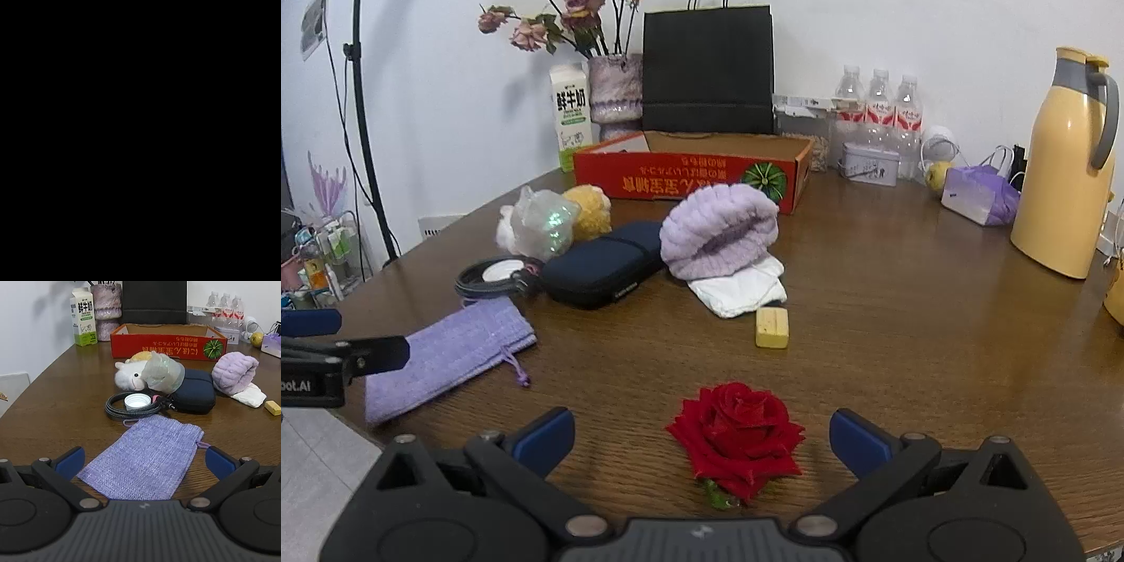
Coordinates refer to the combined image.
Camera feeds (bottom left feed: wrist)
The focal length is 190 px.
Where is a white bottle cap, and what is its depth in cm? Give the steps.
Position in the image: (137, 401)
Edge pixels: (124, 404), (150, 397)
Apparent span = √((150 − 124)² + (404 − 397)²) = 27 px
True span ≈ 4.2 cm
Depth = focal length × true span ÷ apparent span = 190 × 4.2 ÷ 27 = 29.6 cm
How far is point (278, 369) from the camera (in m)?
0.482
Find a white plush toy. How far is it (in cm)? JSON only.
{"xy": [127, 378], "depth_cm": 30.8}
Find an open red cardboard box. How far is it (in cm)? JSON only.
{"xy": [168, 344], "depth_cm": 49.1}
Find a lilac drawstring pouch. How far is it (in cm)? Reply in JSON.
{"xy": [143, 460], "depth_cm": 20.4}
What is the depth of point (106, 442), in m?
0.237
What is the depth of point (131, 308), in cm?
67.5
